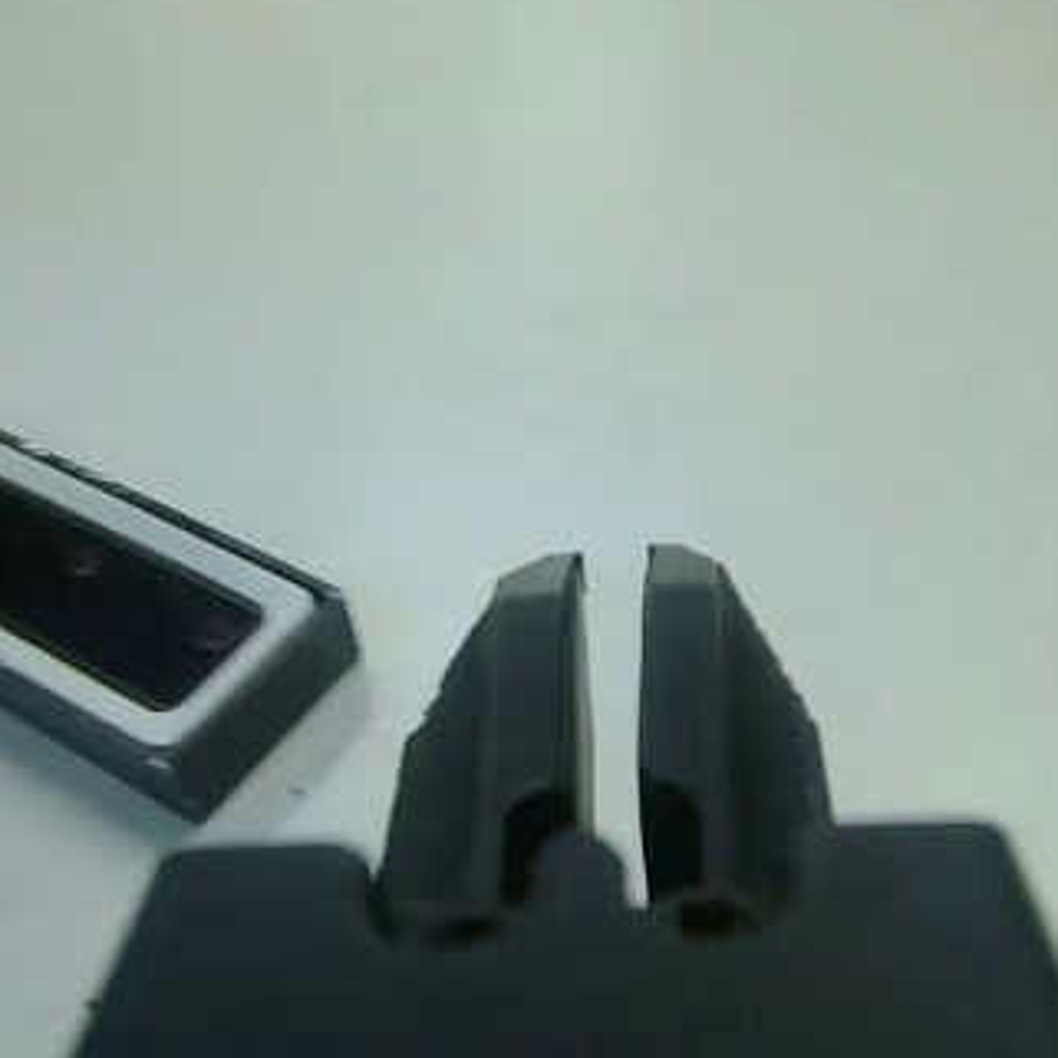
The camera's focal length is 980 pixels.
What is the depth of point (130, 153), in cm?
38.1
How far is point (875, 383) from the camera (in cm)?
28.4
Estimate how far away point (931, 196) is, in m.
0.36
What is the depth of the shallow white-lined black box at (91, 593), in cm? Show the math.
Real size: about 5.2 cm
Opposite edges: (22, 712), (147, 499)
Apparent size = sqrt((147 - 22)^2 + (712 - 499)^2) = 247 px
Distance = focal length * real size / apparent size = 980 * 5.2 / 247 = 20.6 cm
